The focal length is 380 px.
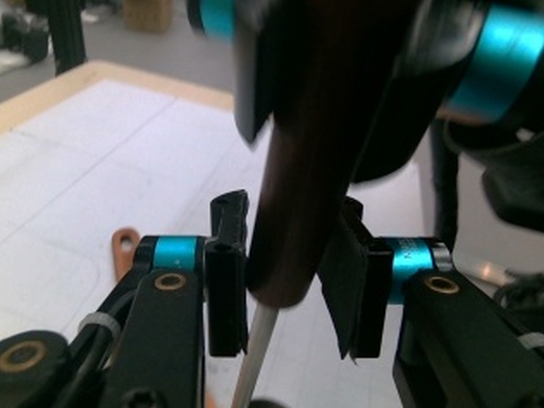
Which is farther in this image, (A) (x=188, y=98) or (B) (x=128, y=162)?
(A) (x=188, y=98)

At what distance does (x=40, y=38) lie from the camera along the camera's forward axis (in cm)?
197.6

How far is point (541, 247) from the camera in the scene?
5.163ft

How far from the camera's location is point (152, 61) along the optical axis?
2.316 metres

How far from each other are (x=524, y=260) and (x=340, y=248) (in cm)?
170.3

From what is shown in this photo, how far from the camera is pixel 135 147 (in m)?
0.453

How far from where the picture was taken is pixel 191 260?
3.18 inches

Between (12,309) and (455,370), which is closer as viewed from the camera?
(455,370)

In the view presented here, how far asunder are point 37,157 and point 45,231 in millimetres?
124

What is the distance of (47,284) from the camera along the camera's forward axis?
285mm

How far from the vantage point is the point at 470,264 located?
1.419m

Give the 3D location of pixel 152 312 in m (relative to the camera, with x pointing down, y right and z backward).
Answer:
(0.018, -0.019, -0.059)

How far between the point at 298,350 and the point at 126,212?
0.687 feet

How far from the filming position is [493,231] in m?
1.603

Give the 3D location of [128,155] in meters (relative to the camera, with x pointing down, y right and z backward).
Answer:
(-0.058, -0.173, -0.438)

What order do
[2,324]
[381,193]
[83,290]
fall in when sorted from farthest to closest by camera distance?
[381,193] > [83,290] > [2,324]

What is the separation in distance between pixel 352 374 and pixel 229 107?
1.424ft

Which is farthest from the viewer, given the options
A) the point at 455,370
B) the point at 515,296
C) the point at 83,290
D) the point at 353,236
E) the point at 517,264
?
the point at 517,264

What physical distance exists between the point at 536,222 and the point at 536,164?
0.675ft

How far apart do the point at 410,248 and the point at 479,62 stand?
0.131ft

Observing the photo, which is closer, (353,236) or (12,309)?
(353,236)

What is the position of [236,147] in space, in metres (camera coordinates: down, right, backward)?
(-0.075, -0.048, -0.494)

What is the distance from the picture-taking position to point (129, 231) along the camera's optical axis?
1.095 feet
